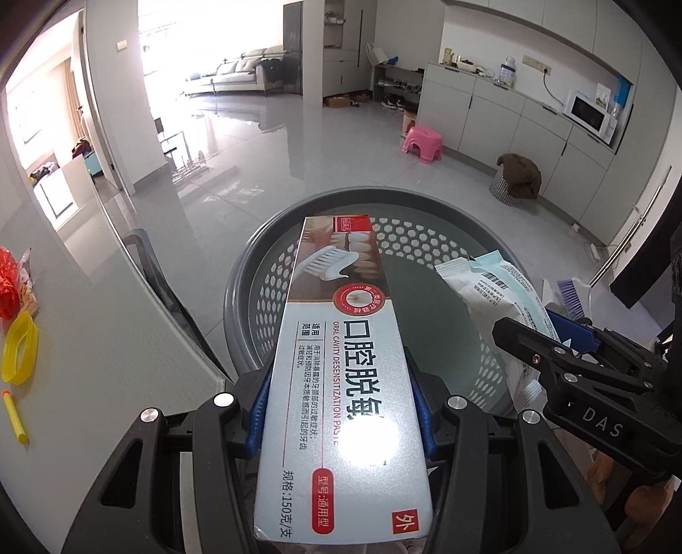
- Of the surface at (212,206) and the surface at (234,358), is the latter farther from the camera?
Options: No | Yes
- No
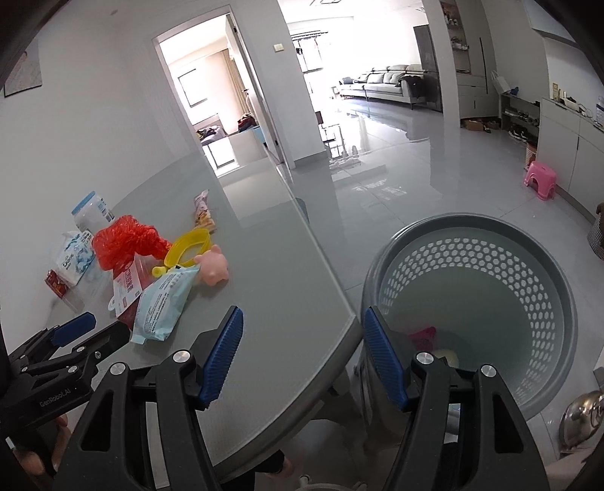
- Of the surface at (373,300) and the surface at (353,102), is the latter farther from the camera?
Options: No | Yes
- Yes
